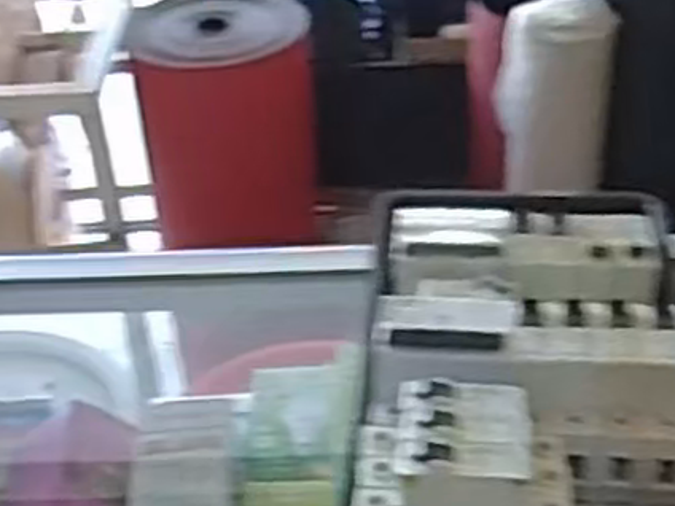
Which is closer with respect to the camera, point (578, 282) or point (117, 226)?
point (578, 282)

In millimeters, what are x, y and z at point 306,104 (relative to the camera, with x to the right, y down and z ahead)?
(-44, -213, 1638)

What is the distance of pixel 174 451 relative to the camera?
25.01 inches

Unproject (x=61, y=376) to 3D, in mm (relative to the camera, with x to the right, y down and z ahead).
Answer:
(-277, 125, 1133)

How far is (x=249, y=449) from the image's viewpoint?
2.182 feet

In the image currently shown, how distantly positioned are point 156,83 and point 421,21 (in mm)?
523

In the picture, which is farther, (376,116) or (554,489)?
(376,116)

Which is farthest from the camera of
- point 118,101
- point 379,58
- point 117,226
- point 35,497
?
point 118,101

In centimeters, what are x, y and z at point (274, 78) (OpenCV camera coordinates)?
(-8.8, -24.5, 161.6)

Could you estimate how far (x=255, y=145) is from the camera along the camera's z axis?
5.473 feet

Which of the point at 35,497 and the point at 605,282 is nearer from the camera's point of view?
the point at 605,282

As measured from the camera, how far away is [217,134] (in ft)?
5.340

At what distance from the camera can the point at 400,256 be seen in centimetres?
55.6

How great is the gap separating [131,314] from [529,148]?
59.4cm

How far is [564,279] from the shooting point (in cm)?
53.7

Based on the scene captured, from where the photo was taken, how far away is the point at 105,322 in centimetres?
156.5

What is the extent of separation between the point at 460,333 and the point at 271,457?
0.817 ft

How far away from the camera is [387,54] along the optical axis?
1747 mm

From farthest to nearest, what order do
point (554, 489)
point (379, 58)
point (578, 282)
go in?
point (379, 58)
point (578, 282)
point (554, 489)

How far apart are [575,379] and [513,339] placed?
1.18 inches

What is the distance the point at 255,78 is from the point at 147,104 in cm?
16.0

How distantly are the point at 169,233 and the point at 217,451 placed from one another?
105.1 centimetres

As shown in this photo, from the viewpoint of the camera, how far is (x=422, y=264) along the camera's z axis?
0.555m
